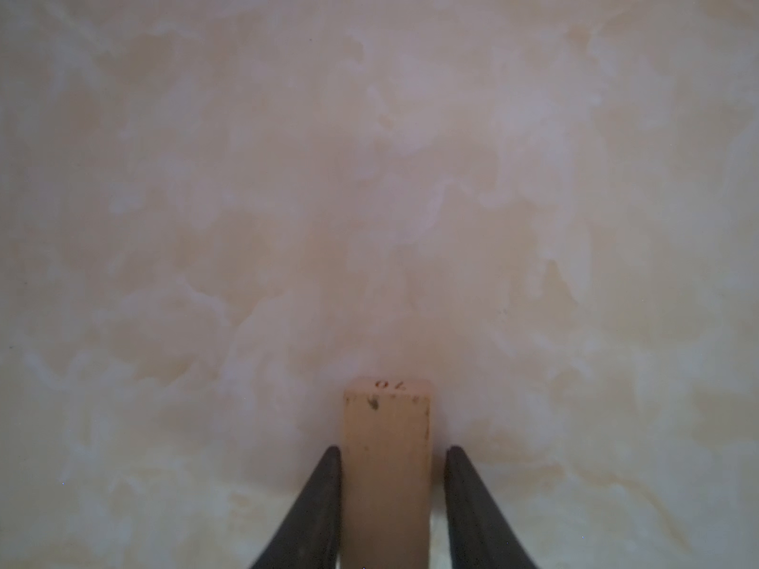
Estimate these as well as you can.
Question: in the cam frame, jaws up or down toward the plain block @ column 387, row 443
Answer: Up.

